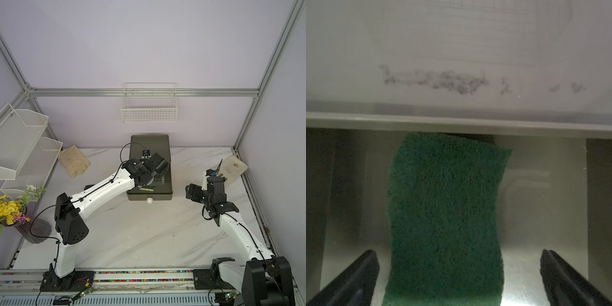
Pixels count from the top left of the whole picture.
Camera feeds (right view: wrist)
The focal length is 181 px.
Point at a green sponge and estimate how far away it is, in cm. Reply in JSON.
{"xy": [445, 208], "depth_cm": 10.7}
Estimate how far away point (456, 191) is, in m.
0.108
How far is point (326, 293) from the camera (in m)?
0.066
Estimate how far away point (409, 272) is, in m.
0.102
